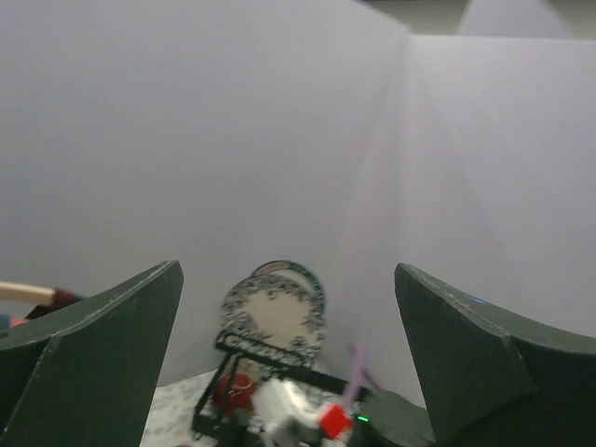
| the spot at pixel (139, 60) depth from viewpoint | 62cm |
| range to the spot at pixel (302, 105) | 85cm |
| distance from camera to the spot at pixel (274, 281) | 73cm |
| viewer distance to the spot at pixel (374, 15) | 85cm |
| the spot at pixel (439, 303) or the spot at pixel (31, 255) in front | the spot at pixel (439, 303) |
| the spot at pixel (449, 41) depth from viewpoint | 81cm |
